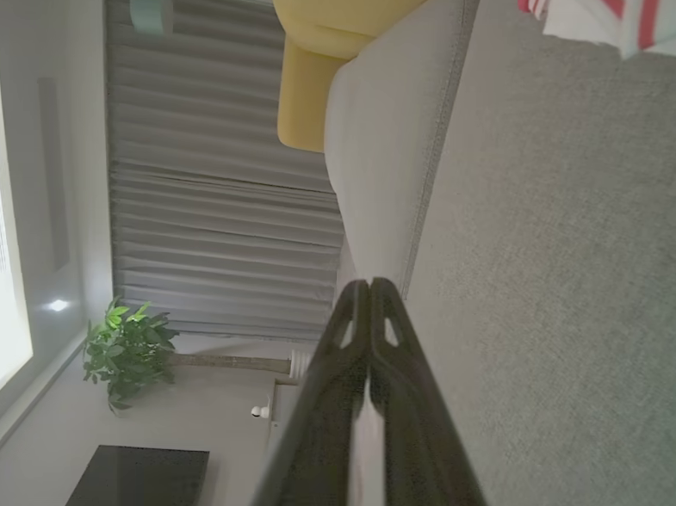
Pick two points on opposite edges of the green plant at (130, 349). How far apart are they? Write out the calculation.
Real size ≈ 75.4 cm
Endpoints: (123, 408), (135, 308)
Size in the image = √((135 − 123)² + (408 − 308)²) = 101 px
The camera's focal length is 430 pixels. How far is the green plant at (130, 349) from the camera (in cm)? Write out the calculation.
Distance from the camera = focal length × real size ÷ size in the image = 430 × 75.4 ÷ 101 = 321.0 cm
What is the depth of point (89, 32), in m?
3.001
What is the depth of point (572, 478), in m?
0.167
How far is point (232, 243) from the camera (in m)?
3.771
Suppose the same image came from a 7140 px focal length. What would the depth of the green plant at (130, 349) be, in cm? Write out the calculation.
Distance from the camera = focal length × real size ÷ size in the image = 7140 × 75.4 ÷ 101 = 5330.3 cm
